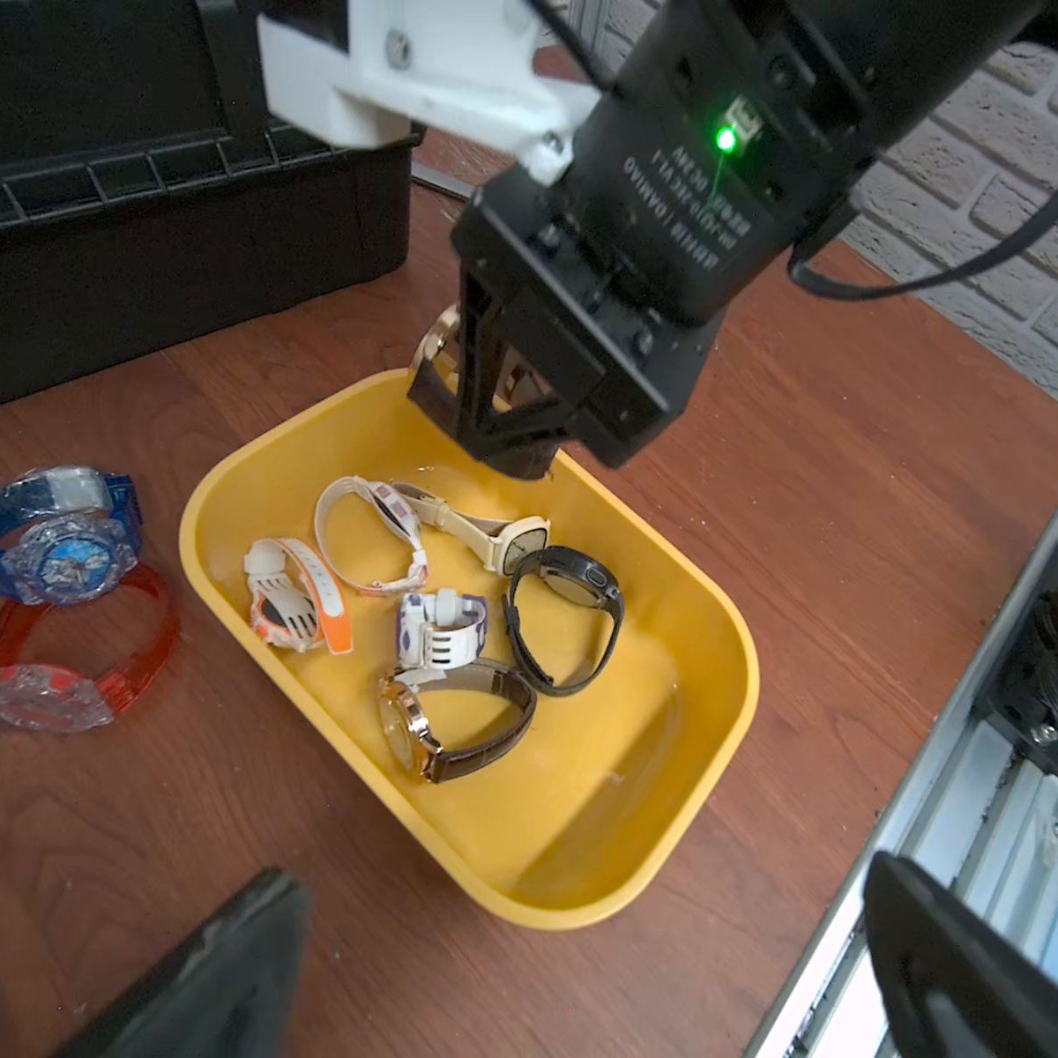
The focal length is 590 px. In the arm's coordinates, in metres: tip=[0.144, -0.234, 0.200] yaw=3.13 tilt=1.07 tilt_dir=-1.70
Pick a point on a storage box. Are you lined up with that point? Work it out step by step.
Storage box: pixel (560, 828)
Spot straight below the gripper: (515, 915)
Offset right in the picture ≈ 0.025 m
Offset up in the picture ≈ 0.036 m
Picture right, in the arm's axes = (cos(yaw), sin(yaw)) = (cos(3.13), sin(3.13)) = (-1.000, 0.012)
Picture up, in the arm's axes = (-sin(yaw), cos(yaw)) = (-0.012, -1.000)
Move = offset right · picture right + offset up · picture up = 0.025 · (-1.000, 0.012) + 0.036 · (-0.012, -1.000) = (-0.025, -0.036) m
Target = tip + move = (0.144, -0.234) + (-0.025, -0.036) = (0.119, -0.270) m
Length of the move = √((-0.025)² + (-0.036)²) = 0.044 m
Lined up (within 0.02 m)? 0.044 ≥ 0.02, so no
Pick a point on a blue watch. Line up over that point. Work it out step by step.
Blue watch: pixel (71, 556)
Spot straight below the gripper: (515, 915)
Offset right in the picture ≈ -0.193 m
Offset up in the picture ≈ 0.121 m
Picture right, in the arm's axes = (cos(yaw), sin(yaw)) = (cos(3.13), sin(3.13)) = (-1.000, 0.012)
Picture up, in the arm's axes = (-sin(yaw), cos(yaw)) = (-0.012, -1.000)
Move = offset right · picture right + offset up · picture up = -0.193 · (-1.000, 0.012) + 0.121 · (-0.012, -1.000) = (0.192, -0.123) m
Target = tip + move = (0.144, -0.234) + (0.192, -0.123) = (0.336, -0.357) m
Length of the move = √(0.192² + (-0.123)²) = 0.228 m
Lined up already (within 0.02 m)? 0.228 ≥ 0.02, so no
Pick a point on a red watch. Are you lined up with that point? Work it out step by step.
Red watch: pixel (42, 696)
Spot straight below the gripper: (515, 915)
Offset right in the picture ≈ -0.186 m
Offset up in the picture ≈ 0.068 m
Picture right, in the arm's axes = (cos(yaw), sin(yaw)) = (cos(3.13), sin(3.13)) = (-1.000, 0.012)
Picture up, in the arm's axes = (-sin(yaw), cos(yaw)) = (-0.012, -1.000)
Move = offset right · picture right + offset up · picture up = -0.186 · (-1.000, 0.012) + 0.068 · (-0.012, -1.000) = (0.185, -0.070) m
Target = tip + move = (0.144, -0.234) + (0.185, -0.070) = (0.329, -0.304) m
Length of the move = √(0.185² + (-0.070)²) = 0.198 m
Lined up (within 0.02 m)? 0.198 ≥ 0.02, so no
